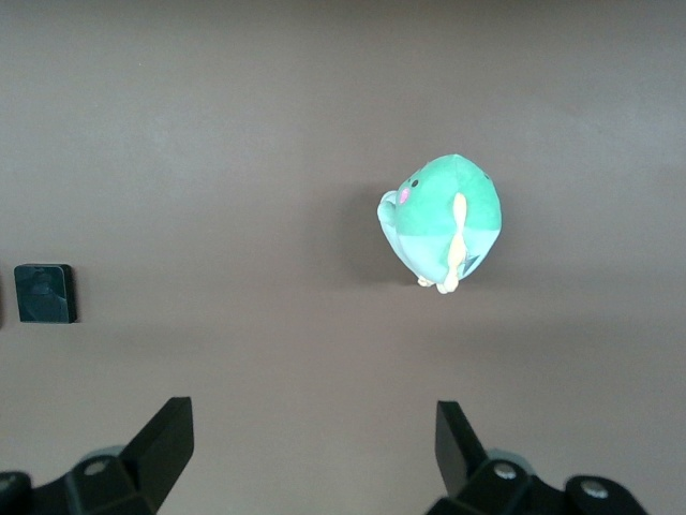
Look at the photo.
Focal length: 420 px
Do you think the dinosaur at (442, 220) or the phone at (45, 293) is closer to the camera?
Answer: I'd say the dinosaur.
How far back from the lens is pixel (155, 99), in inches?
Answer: Looks like 21.4 in.
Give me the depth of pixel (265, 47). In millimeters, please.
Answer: Somewhere near 527 mm.
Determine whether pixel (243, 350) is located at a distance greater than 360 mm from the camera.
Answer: yes
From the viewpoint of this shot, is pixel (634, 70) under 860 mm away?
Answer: yes
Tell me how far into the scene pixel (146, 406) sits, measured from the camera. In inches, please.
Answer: Maybe 24.1 in.
